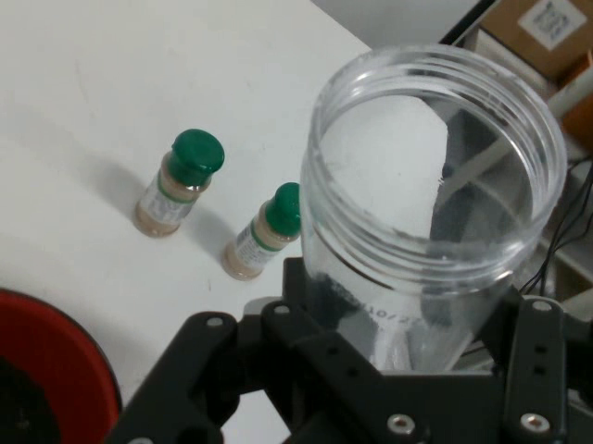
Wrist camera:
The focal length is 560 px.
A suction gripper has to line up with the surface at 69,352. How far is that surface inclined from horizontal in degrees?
68
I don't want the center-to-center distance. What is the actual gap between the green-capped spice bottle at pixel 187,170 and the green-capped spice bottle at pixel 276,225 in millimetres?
43
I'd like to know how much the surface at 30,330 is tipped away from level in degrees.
68
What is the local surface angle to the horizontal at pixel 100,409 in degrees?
68
